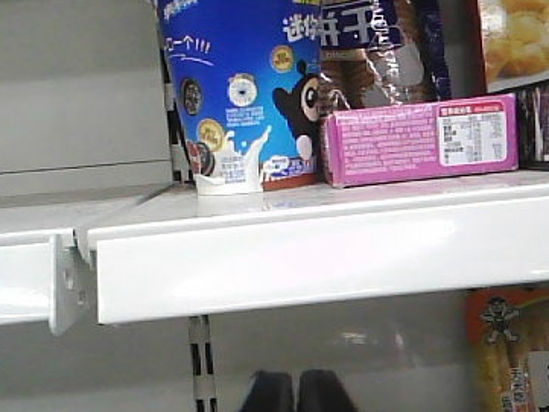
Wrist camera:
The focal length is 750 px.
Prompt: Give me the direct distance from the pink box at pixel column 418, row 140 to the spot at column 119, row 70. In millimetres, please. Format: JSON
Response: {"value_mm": 345}

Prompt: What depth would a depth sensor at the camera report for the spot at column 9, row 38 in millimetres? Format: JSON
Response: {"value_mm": 615}

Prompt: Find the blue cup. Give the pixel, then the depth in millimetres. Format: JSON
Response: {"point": [236, 70], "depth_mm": 371}

